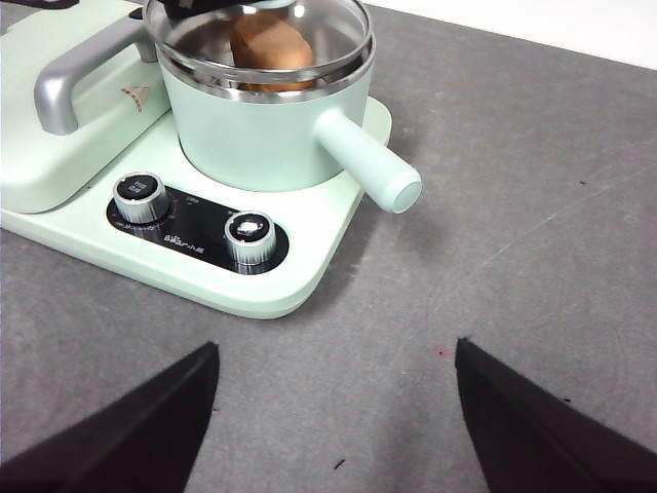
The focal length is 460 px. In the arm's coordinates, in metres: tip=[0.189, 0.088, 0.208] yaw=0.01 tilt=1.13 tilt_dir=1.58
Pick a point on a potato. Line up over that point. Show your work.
Potato: pixel (269, 43)
Going straight down, the gripper lands: below the picture
Gap right in the picture ≈ -0.051 m
Gap up in the picture ≈ 0.276 m
Picture right, in the arm's axes = (cos(yaw), sin(yaw)) = (cos(0.01), sin(0.01)) = (1.000, 0.010)
Picture up, in the arm's axes = (-sin(yaw), cos(yaw)) = (-0.010, 1.000)
Move = gap right · picture right + gap up · picture up = -0.051 · (1.000, 0.010) + 0.276 · (-0.010, 1.000) = (-0.054, 0.275) m
Goal = tip + move = (0.189, 0.088) + (-0.054, 0.275) = (0.135, 0.363) m
Length of the move = √((-0.054)² + 0.275²) = 0.280 m
Lined up to begin with (within 0.02 m)? 0.280 ≥ 0.02, so no
